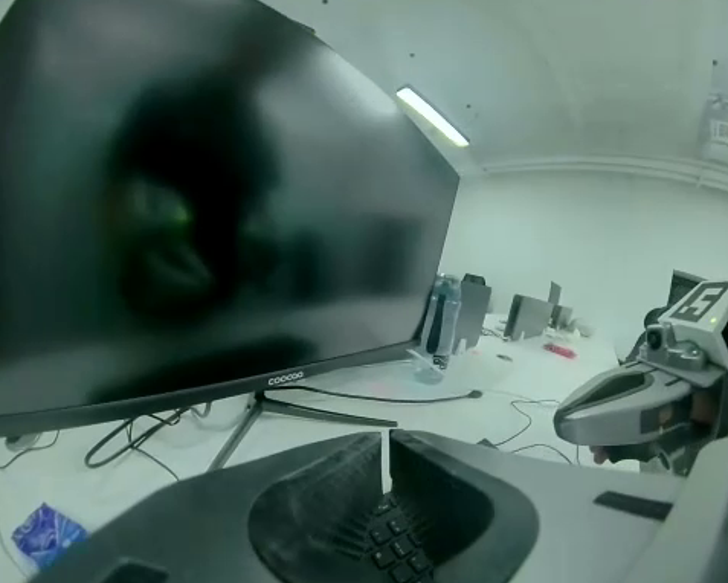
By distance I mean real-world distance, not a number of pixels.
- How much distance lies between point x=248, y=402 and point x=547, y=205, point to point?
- 3.95 meters
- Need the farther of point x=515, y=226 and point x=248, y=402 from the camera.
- Point x=515, y=226
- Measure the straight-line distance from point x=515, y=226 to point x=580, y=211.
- 0.98 meters
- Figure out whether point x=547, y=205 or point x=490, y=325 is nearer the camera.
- Point x=490, y=325
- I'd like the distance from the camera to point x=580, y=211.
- 2.35 meters
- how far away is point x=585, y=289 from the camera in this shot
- 2.25 meters
